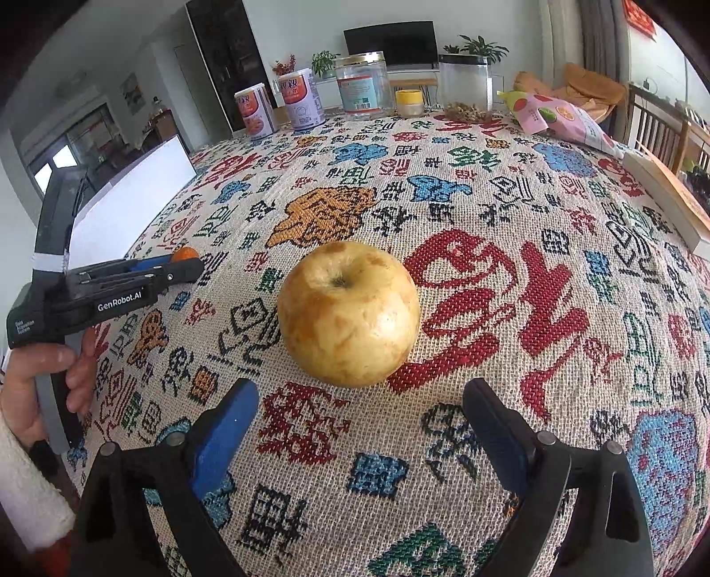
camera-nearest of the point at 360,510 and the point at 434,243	The point at 360,510.
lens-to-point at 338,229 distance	21.1 cm.
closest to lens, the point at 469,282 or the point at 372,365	The point at 372,365.
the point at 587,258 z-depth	14.8 cm.
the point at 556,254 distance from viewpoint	15.7 cm.
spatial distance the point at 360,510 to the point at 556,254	19.8 cm.
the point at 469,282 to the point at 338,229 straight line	10.9 cm.
